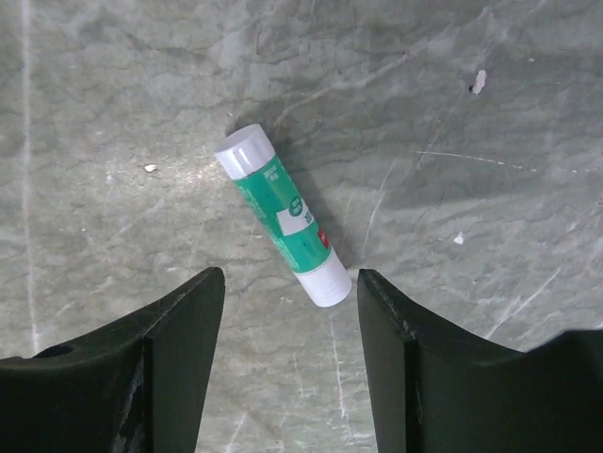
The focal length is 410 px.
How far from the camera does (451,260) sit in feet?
0.612

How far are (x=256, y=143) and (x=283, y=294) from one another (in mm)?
85

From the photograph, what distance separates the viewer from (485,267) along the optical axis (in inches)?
7.40

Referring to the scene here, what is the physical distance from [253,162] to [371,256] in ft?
0.242

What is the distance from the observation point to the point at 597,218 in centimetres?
17.1

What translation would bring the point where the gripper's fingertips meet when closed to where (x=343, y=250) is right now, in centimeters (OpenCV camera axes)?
(2.3, -0.7, 3.6)

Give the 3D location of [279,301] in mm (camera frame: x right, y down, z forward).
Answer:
(-11, 37, 204)

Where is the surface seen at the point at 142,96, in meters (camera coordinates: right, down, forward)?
(-0.059, -0.048, 0.152)

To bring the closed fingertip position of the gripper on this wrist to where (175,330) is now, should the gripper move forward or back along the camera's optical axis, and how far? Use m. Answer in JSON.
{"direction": "back", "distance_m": 0.055}

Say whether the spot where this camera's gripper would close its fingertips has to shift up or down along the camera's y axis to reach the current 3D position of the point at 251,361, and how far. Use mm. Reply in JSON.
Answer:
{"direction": "down", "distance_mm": 58}

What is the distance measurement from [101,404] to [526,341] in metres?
0.215

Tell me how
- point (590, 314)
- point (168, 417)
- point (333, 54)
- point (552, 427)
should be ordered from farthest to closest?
point (590, 314)
point (333, 54)
point (168, 417)
point (552, 427)

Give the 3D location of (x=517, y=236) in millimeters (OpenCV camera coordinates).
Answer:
(95, 4, 178)

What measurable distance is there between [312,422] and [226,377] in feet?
0.216

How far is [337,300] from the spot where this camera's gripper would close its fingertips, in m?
0.037

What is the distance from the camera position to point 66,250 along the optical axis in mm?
192

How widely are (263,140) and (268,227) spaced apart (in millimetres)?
34

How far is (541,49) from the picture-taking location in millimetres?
137

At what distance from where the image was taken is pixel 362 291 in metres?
0.130

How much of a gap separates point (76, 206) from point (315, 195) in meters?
0.104

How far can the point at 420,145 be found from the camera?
0.157 m

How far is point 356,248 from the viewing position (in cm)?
18.5

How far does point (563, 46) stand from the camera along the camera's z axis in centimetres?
13.6

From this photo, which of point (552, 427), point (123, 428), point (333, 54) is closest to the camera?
point (552, 427)

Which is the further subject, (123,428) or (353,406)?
(353,406)

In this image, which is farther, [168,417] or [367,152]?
[367,152]

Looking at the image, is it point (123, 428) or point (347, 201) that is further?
point (347, 201)
